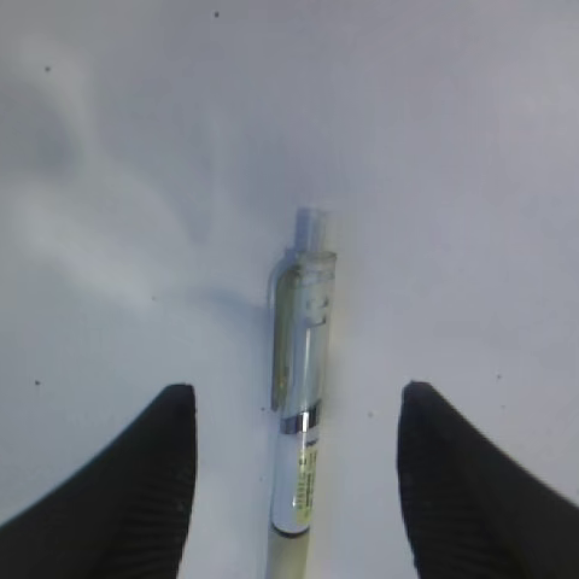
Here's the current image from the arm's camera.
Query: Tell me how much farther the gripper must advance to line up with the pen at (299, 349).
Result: Along the gripper's pointing direction, the pen at (299, 349) lies ahead of the fingertips by 1.6 in.
